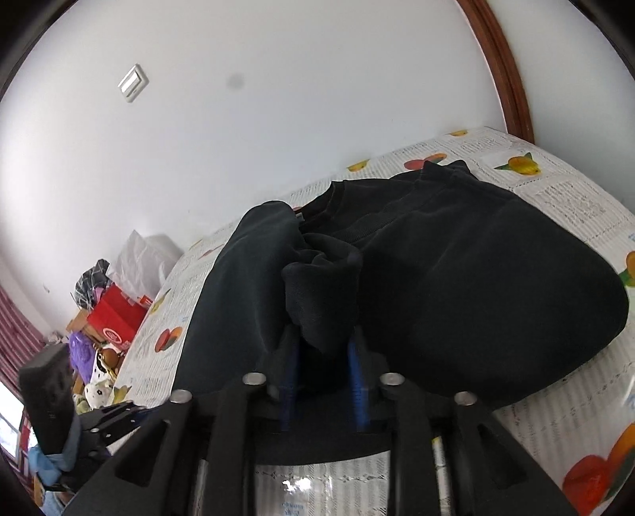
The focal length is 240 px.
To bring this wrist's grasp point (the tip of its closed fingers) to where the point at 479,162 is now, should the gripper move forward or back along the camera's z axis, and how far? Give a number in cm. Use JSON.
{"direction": "forward", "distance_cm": 17.4}

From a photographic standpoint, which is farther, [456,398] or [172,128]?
[172,128]

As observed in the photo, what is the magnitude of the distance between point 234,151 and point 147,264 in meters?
0.449

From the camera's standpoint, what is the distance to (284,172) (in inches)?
21.45

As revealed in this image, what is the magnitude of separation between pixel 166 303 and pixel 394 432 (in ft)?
1.790

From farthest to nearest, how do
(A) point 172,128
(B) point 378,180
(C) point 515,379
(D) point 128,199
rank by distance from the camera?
(D) point 128,199 → (A) point 172,128 → (B) point 378,180 → (C) point 515,379

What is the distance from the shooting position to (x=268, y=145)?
504 millimetres

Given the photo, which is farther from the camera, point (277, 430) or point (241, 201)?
point (241, 201)

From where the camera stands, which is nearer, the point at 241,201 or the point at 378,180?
the point at 378,180

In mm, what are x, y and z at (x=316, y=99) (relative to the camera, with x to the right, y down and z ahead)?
(-11, -368, 432)

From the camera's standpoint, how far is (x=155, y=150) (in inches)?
19.49

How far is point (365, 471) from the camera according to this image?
114mm

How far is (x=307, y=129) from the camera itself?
477 mm

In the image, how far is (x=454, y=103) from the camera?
39.7 centimetres

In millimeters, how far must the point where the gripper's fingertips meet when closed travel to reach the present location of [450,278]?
104

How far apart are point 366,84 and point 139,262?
2.599ft

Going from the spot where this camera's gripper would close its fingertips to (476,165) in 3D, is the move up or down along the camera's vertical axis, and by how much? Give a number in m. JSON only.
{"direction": "up", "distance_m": 0.201}

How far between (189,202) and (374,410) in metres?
0.700

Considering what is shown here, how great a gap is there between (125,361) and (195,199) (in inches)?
17.96

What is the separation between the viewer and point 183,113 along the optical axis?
43.8 cm

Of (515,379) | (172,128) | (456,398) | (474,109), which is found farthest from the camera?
(172,128)

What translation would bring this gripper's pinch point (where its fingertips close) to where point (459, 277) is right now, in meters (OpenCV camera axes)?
(0.100, -0.031, 0.029)

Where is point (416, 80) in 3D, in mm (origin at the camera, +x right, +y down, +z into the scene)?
(208, -412, 380)

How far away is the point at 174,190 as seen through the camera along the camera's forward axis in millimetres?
575

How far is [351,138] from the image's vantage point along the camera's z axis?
485 millimetres

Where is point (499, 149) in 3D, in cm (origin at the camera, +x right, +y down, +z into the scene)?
(31.3, -21.3, 30.3)

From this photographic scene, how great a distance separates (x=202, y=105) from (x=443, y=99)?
1.834 feet
